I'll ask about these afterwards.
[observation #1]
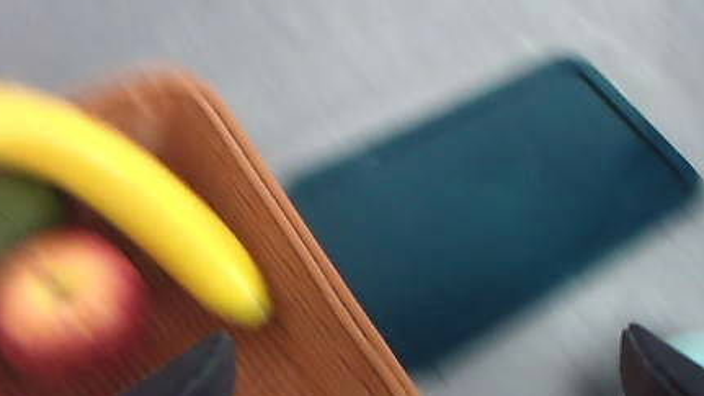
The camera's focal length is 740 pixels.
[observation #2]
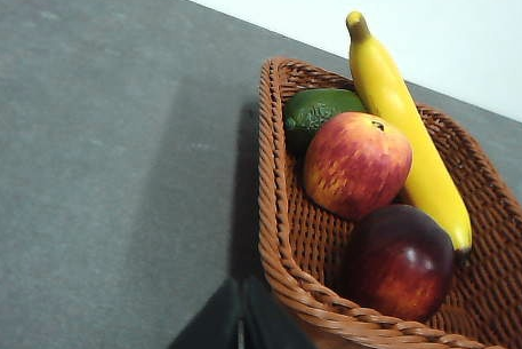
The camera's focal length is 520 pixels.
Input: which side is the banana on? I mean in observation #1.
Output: Left.
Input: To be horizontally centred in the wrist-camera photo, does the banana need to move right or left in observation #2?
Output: Left.
